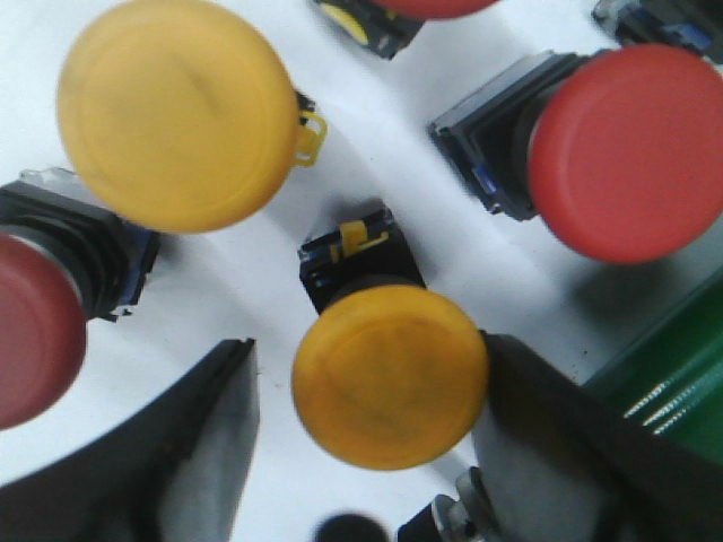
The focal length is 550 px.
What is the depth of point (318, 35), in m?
0.158
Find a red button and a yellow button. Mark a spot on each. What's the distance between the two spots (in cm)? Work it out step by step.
Red button: at (626, 157), depth ≈ 9.8 cm
Yellow button: at (392, 366), depth ≈ 10.4 cm
Difference across the image ≈ 5.6 cm
Depth difference = 10.4 − 9.8 = 0.6 cm
Total distance = √(difference across the image² + depth difference²) = √(5.6² + 0.6²) = 5.6 cm
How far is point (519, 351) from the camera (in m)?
0.107
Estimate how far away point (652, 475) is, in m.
0.067
